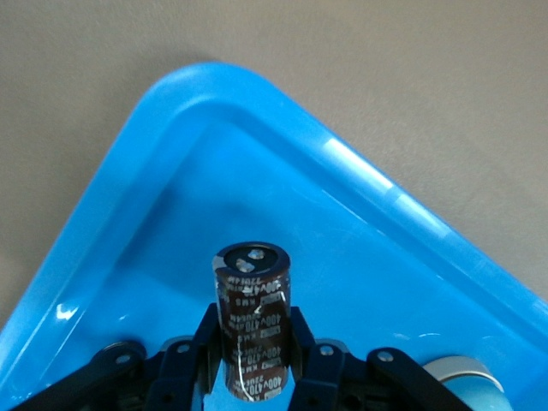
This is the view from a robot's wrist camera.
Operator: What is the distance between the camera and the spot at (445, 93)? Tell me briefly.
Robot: Maybe 16.3 centimetres.
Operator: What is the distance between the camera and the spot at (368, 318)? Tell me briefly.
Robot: Maybe 20.1 centimetres.
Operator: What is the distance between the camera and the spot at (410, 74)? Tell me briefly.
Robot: Maybe 15.8 centimetres.
